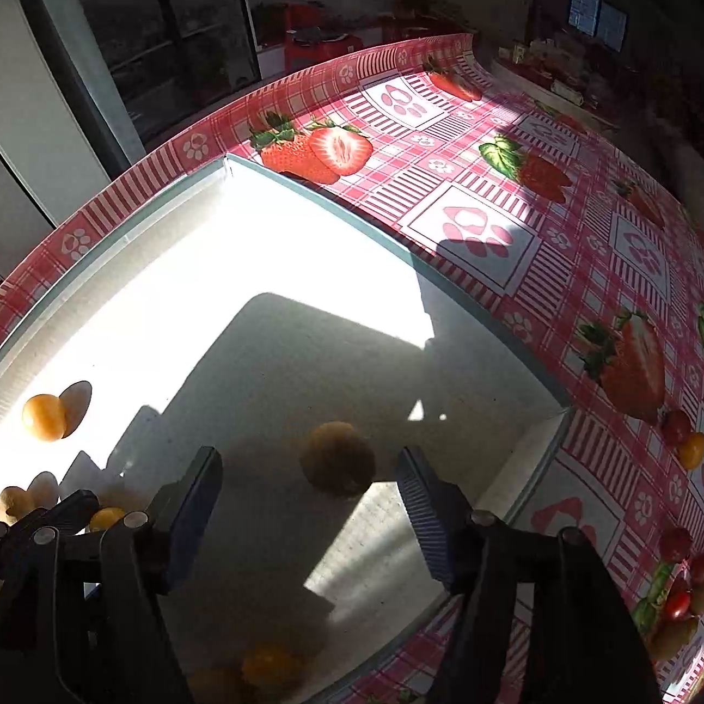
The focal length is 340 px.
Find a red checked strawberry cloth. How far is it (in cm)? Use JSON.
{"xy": [479, 176], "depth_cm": 18.8}
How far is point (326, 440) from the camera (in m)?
0.123
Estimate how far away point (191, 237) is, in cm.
16.9
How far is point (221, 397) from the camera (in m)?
0.135
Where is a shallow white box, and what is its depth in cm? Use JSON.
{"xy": [142, 279], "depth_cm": 16.2}
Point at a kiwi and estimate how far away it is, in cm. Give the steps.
Pixel: (337, 458)
Opposite edges: (304, 445), (375, 473)
Size in pixels = √((375 - 304)² + (473 - 445)²) = 76 px
True size ≈ 2.9 cm
Distance from the camera = focal length × true size / size in pixels = 340 × 2.9 / 76 = 13.0 cm
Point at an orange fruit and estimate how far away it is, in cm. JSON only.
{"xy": [43, 416], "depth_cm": 11.9}
